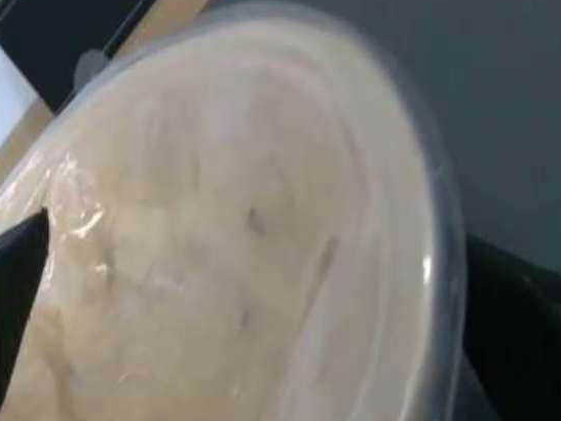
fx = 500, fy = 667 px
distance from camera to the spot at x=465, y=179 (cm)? 19.2 centimeters
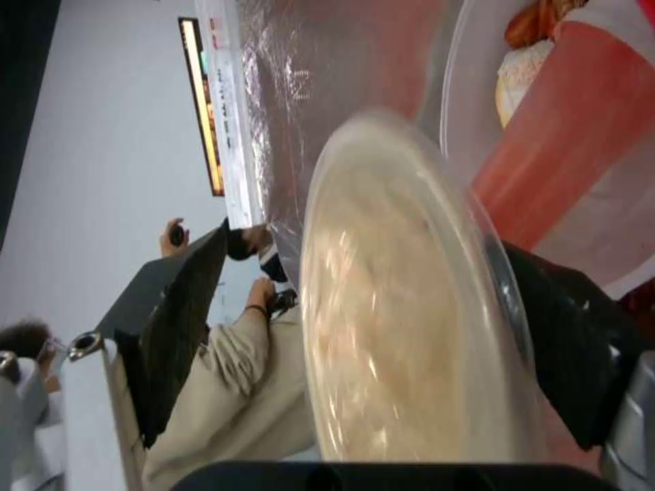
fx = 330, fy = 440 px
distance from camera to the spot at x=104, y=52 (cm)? 348.5 centimeters
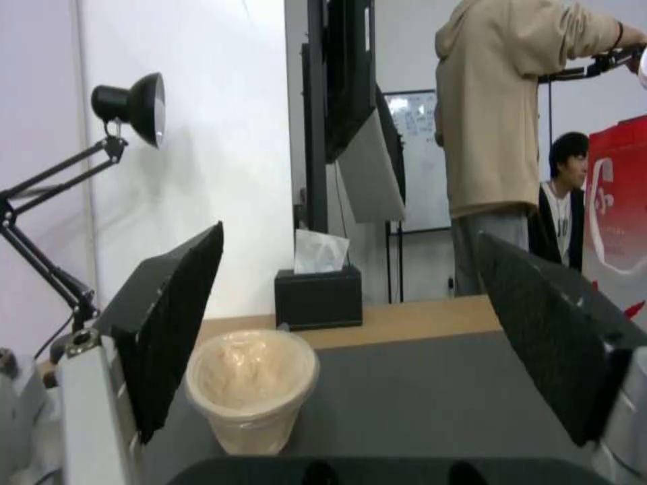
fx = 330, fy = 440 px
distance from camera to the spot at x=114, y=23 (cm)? 84.3 centimeters
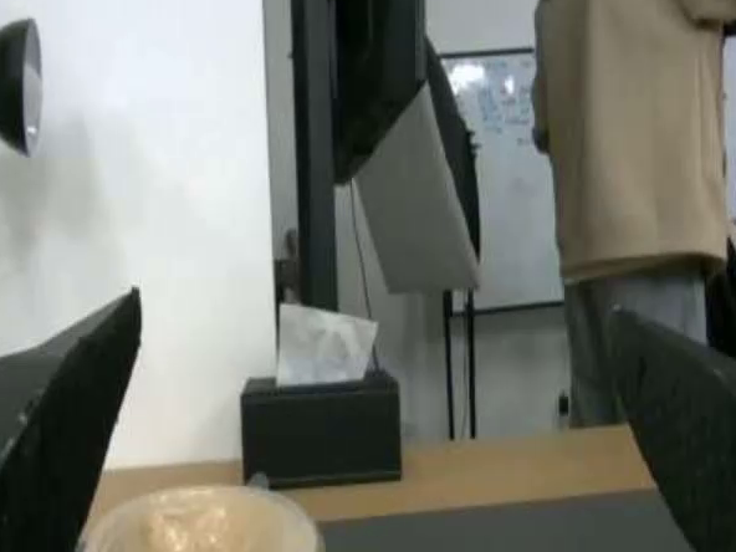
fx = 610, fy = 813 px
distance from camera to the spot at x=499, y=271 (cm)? 296.6 centimeters
